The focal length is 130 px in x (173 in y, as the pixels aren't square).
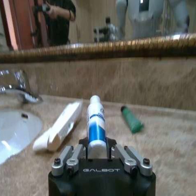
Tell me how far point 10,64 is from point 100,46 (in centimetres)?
54.0

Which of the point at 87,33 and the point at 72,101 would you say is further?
the point at 87,33

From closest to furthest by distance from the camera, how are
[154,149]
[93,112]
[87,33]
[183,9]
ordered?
[93,112]
[154,149]
[183,9]
[87,33]

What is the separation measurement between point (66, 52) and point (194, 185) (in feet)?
1.64

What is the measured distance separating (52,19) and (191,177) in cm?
169.6

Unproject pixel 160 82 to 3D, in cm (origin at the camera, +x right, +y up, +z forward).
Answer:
(20.6, 3.8, 45.4)

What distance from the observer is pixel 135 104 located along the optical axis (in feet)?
1.64

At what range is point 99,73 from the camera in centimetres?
52.5

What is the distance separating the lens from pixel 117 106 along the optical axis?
508 mm

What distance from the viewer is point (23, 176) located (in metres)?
0.27

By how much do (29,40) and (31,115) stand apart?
76.18 inches

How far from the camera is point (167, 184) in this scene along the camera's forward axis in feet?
0.81

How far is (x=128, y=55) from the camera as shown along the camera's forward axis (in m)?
0.47

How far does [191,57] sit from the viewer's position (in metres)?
0.41

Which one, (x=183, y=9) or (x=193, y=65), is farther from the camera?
(x=183, y=9)

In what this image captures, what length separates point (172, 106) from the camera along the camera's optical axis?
0.46 meters

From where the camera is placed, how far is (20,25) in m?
2.13

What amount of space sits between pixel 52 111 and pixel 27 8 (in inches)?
81.34

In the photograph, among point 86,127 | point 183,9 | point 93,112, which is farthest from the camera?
point 183,9

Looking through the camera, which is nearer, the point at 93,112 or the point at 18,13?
the point at 93,112

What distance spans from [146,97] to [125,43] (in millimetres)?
159

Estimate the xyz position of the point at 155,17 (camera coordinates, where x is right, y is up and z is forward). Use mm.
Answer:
(479, 505, 1145)

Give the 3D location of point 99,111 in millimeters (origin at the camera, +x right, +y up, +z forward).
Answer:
(2, -20, 262)
